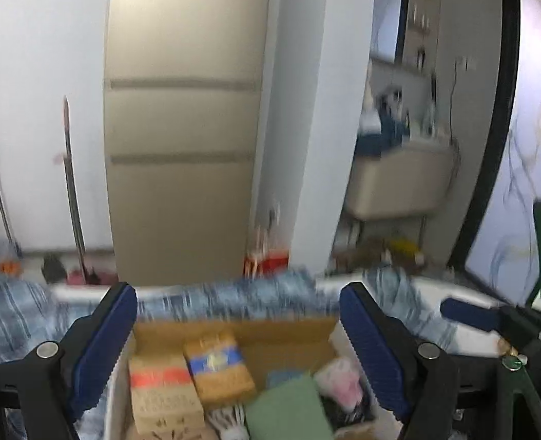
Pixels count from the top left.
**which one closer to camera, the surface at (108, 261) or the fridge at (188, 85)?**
the fridge at (188, 85)

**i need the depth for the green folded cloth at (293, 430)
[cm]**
22.1 centimeters

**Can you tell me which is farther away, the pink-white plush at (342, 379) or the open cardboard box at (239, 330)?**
the open cardboard box

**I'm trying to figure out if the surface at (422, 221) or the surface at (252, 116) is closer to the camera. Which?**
the surface at (252, 116)

